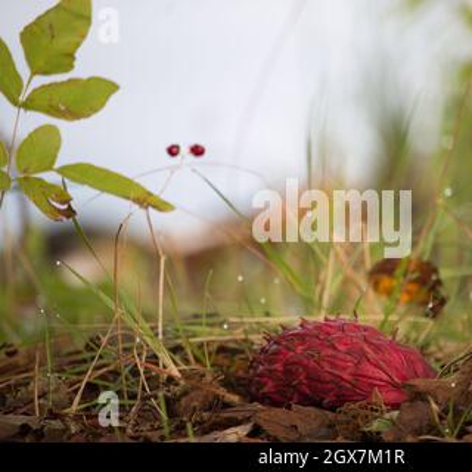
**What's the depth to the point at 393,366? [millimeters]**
I'd say 471 mm.

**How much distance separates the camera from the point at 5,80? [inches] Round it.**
It's roughly 19 in from the lens.

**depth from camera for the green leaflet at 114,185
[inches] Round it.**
It's about 19 in away.

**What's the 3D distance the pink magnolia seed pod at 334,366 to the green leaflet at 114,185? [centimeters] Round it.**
Just about 10 cm.

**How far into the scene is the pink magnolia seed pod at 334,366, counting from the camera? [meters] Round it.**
I'd estimate 0.47 m.

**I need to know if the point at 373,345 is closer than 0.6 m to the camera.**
yes

